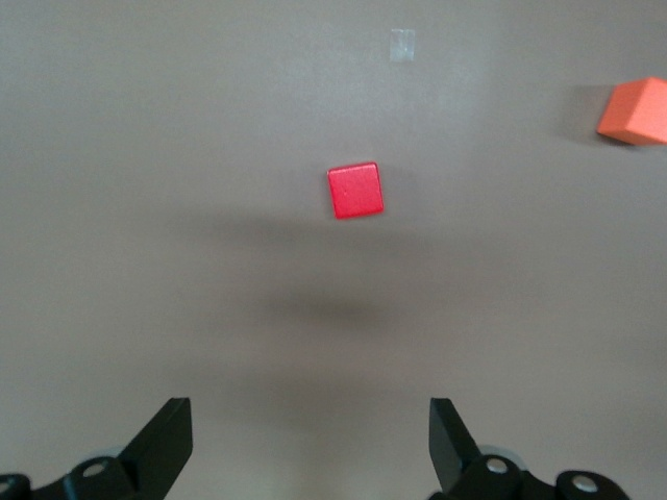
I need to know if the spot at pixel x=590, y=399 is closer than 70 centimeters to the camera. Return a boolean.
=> True
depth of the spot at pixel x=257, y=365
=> 49.9 centimeters.
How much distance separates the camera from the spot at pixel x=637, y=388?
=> 50.0 centimeters.
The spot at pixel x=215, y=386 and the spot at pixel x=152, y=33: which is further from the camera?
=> The spot at pixel x=215, y=386.
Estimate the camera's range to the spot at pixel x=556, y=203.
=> 44.2 centimeters.
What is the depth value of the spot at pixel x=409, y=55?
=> 40.5 centimeters.
